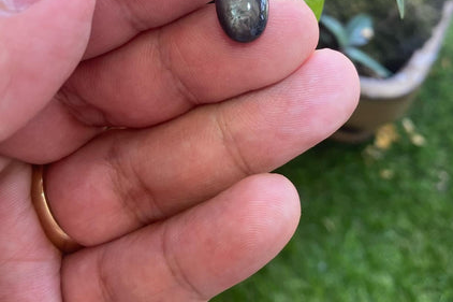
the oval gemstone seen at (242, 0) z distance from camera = 17.3 centimeters
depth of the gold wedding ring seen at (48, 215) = 20.1 centimeters
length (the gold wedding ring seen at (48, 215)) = 2.1 centimeters
